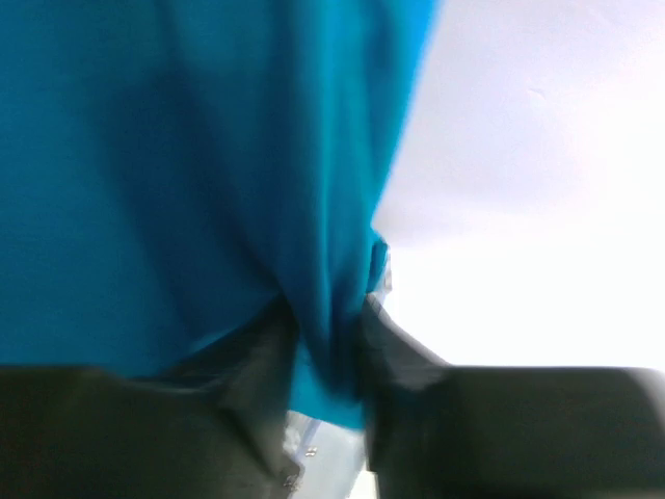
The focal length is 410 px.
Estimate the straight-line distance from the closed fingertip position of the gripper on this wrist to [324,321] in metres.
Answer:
0.027

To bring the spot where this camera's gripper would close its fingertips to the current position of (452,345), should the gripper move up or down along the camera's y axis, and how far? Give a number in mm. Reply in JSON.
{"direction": "down", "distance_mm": 101}

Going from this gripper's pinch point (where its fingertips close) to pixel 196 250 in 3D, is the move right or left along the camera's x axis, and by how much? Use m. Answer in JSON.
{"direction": "left", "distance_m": 0.041}

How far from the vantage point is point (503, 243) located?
30.8cm

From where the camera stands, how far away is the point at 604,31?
0.174m

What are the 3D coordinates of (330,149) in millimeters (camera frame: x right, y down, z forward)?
(-3, -29, 120)

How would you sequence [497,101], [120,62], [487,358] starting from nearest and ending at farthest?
[120,62], [497,101], [487,358]

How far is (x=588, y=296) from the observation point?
313 millimetres

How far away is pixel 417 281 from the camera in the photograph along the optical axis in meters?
0.415

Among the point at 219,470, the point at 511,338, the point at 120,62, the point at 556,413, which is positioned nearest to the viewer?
the point at 556,413

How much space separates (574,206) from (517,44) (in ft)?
0.361

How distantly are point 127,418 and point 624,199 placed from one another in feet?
0.882

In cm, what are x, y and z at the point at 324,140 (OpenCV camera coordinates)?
(-0.5, -3.0, 11.7)

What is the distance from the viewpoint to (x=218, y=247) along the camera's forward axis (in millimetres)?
132

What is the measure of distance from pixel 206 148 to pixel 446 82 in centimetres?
15.7

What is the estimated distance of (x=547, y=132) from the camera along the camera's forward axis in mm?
222

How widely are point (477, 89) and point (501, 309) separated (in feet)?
0.772

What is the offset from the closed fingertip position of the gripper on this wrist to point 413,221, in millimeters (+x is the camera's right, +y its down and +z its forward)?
(65, -40, 191)

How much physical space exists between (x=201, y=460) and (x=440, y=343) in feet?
1.587

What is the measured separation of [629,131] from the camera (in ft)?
0.659

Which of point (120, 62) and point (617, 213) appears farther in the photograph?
point (617, 213)

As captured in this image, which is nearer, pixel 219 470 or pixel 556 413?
pixel 556 413

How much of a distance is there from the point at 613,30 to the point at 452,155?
10.8 cm

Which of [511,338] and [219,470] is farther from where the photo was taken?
[511,338]

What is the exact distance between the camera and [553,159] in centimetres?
23.3

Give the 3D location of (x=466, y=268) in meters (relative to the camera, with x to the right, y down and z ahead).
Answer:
(0.110, 0.019, 0.358)

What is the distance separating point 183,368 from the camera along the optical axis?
7.7cm
